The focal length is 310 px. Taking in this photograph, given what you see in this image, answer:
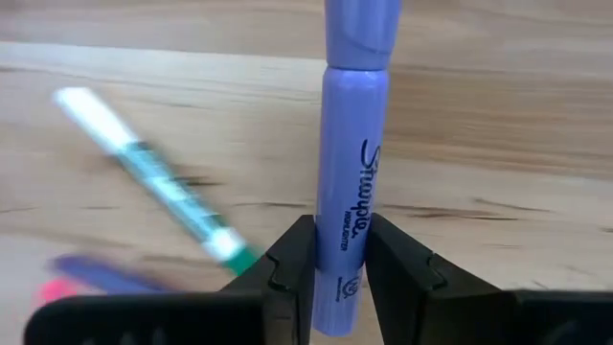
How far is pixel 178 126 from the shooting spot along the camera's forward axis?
0.125 metres

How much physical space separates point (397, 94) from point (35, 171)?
6.68 inches

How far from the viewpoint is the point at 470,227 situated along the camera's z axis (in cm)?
11.9

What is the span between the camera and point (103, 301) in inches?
1.38

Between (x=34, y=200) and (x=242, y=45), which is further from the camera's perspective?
(x=34, y=200)

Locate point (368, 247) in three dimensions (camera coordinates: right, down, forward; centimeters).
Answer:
(1.7, 2.2, 9.2)

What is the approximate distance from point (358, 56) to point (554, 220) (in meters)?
0.099

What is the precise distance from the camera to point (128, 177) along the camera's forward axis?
0.139 m

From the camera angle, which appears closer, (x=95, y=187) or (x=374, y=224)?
(x=374, y=224)

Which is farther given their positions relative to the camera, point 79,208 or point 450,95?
point 79,208

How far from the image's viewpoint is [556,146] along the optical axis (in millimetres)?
102

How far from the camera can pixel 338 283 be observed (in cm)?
9.3

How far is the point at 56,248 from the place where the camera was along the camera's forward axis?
166 millimetres

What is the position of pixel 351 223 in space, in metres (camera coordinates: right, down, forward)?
(0.011, 0.014, 0.085)

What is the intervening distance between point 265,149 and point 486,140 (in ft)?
0.261

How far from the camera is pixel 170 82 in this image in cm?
11.8

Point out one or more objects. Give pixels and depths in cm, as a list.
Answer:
- green marker (153, 172): 12.4 cm
- purple marker (350, 144): 7.6 cm

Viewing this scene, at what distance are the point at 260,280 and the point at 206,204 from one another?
0.083 m
